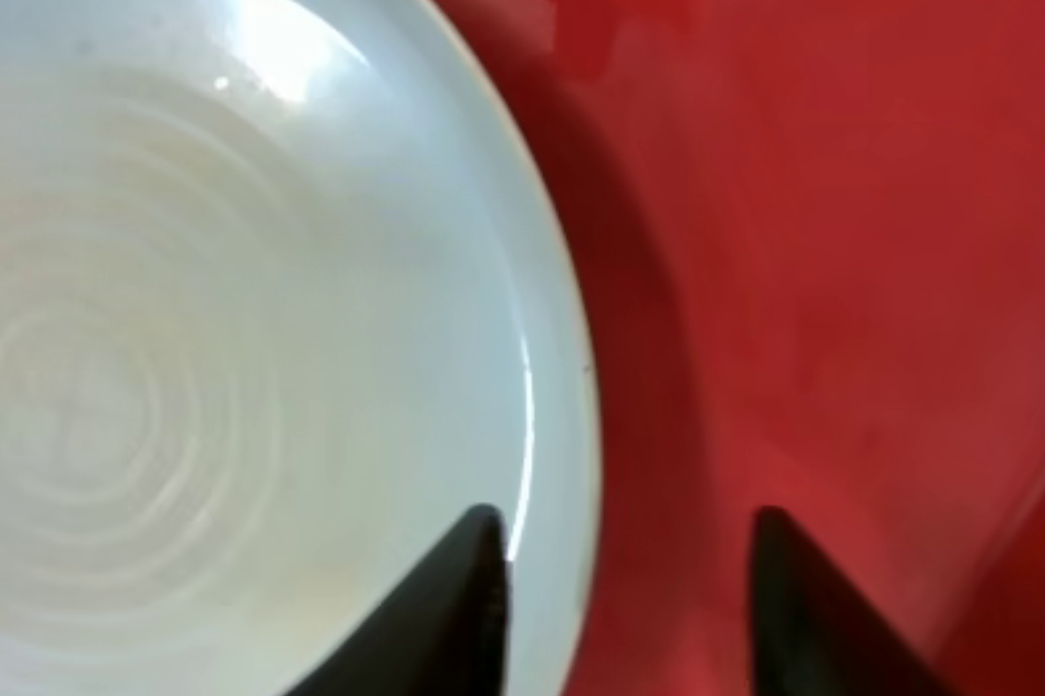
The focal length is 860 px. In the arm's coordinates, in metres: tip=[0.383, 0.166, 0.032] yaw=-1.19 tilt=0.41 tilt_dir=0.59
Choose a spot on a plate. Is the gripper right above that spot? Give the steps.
Plate: pixel (186, 284)
Spot straight below the gripper: (651, 446)
Error right in the picture ~ -0.069 m
Error up in the picture ~ 0.026 m
Picture right, in the arm's axes = (cos(yaw), sin(yaw)) = (cos(-1.19), sin(-1.19)) = (0.372, -0.928)
Picture up, in the arm's axes = (-sin(yaw), cos(yaw)) = (0.928, 0.372)
Move = error right * picture right + error up * picture up = -0.069 * (0.372, -0.928) + 0.026 * (0.928, 0.372) = (-0.002, 0.074) m
Goal = tip + move = (0.383, 0.166) + (-0.002, 0.074) = (0.381, 0.240) m
Distance to move = sqrt((-0.002)**2 + 0.074**2) = 0.074 m
Lined up (within 0.02 m)? 0.074 >= 0.02, so no
